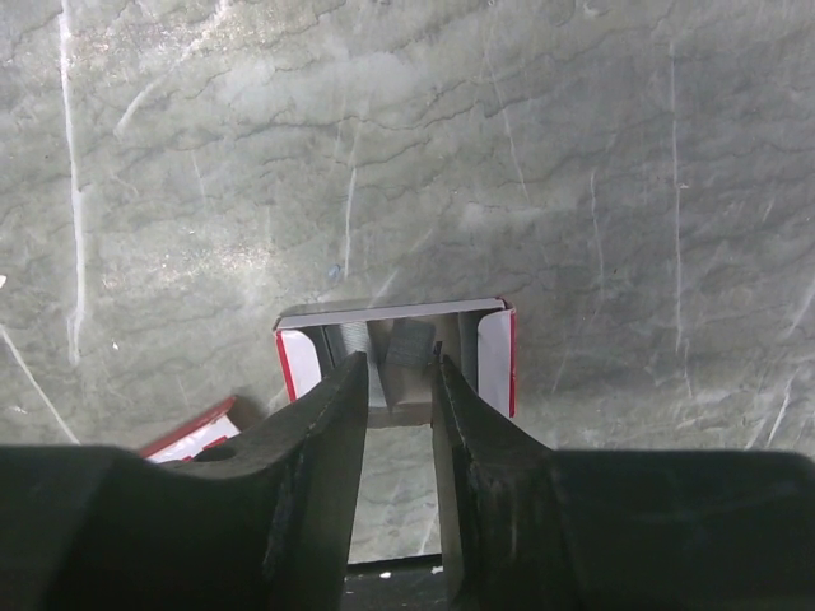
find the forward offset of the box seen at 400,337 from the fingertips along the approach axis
0.01 m
